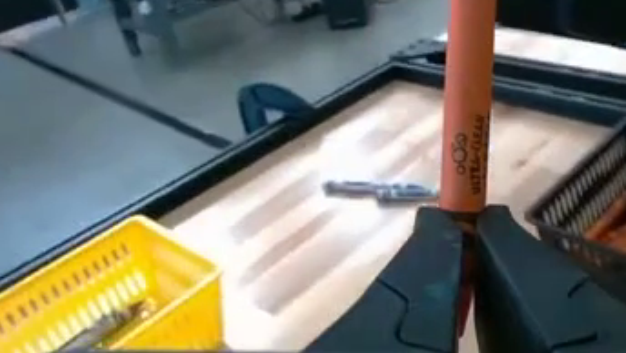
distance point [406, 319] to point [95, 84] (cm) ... 386
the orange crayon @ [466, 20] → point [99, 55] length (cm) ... 440
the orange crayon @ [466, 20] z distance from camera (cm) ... 9
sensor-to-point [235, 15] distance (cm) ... 438
